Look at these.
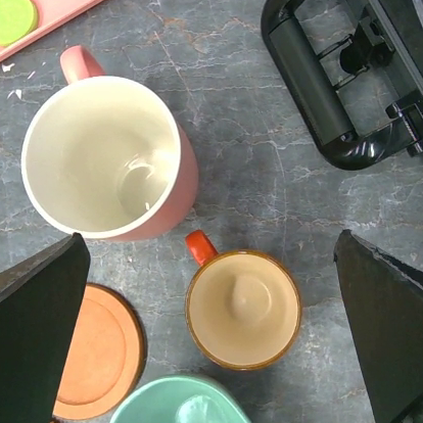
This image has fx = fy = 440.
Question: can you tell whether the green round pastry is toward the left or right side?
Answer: left

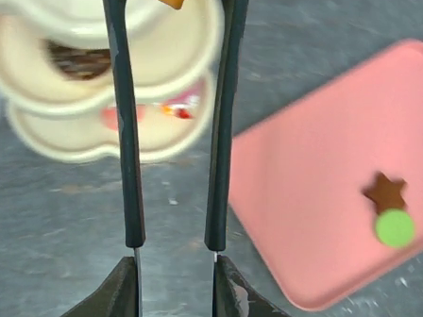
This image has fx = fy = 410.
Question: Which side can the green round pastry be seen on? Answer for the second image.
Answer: right

